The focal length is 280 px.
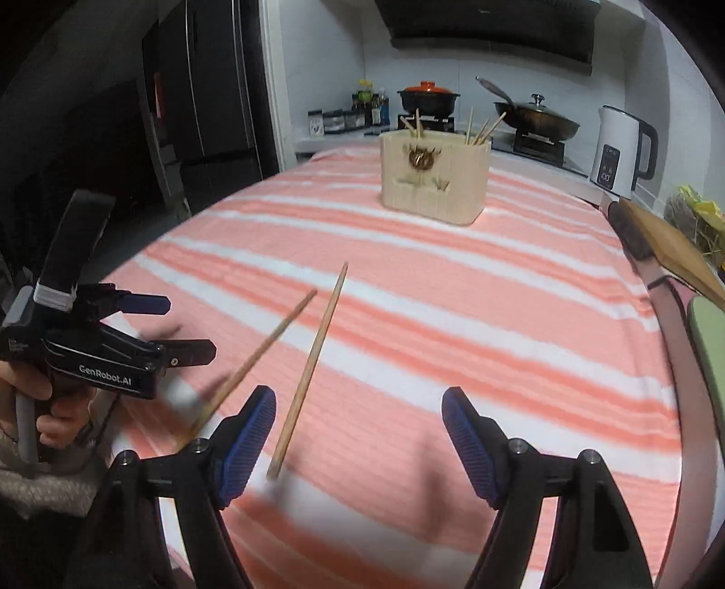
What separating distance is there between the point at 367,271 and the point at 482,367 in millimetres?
163

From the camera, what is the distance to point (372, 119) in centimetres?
109.0

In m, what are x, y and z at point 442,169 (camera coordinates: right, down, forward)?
(0.120, -0.203, 0.343)

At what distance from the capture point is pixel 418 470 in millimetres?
151

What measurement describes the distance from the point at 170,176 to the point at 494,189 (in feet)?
9.144

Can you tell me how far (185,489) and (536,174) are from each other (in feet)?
2.694

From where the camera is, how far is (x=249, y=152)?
94.9 centimetres

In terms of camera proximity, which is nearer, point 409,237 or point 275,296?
point 275,296

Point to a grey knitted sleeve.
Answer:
(43,491)

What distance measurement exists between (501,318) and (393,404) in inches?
5.38

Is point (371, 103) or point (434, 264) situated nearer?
point (434, 264)

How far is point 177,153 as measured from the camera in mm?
1229

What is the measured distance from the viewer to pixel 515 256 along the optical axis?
1.032ft

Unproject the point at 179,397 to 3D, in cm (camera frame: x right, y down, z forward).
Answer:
(-15.2, 7.1, 19.4)

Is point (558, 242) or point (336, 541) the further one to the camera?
point (558, 242)

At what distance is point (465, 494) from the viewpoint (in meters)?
0.134

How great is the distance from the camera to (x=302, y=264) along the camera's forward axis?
327 millimetres

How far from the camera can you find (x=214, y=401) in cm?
19.3
